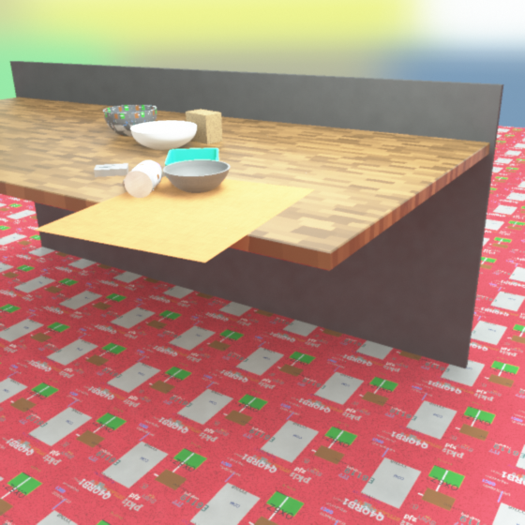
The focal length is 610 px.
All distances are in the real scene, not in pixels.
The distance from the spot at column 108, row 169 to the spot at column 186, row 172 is 0.18 m.
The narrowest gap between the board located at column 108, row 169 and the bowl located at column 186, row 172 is 0.14 m.
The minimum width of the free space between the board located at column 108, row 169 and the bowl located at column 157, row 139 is 0.17 m.
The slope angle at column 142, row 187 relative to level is 90°.
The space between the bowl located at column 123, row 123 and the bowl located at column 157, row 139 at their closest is 0.06 m.
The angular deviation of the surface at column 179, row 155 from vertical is 1°.
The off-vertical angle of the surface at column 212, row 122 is 0°.
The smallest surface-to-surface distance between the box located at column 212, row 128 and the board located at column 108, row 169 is 0.30 m.
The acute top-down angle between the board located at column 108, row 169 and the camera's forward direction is 83°.
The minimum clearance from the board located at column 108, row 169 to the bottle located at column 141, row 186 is 0.08 m.
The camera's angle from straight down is 67°.
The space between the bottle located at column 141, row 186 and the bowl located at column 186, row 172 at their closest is 0.01 m.
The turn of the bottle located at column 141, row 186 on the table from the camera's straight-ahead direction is 6°.
